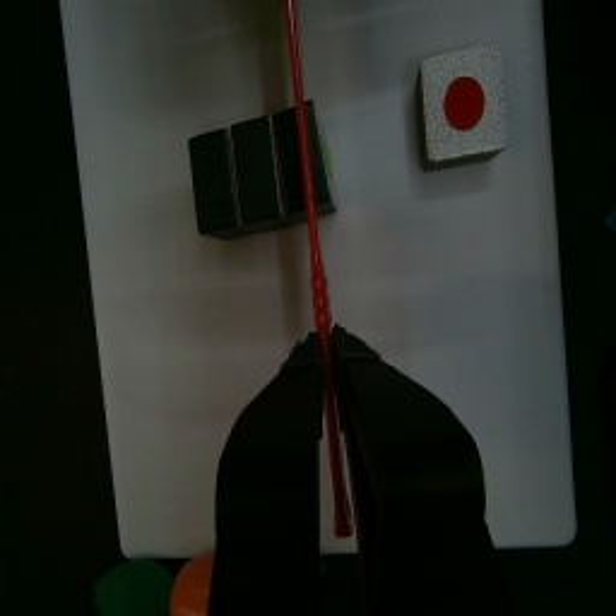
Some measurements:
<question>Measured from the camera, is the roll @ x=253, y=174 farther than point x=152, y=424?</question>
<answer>No.</answer>
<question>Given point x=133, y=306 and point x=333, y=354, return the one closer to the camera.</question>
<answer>Point x=333, y=354.</answer>
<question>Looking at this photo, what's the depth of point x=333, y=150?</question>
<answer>About 8.3 in.</answer>
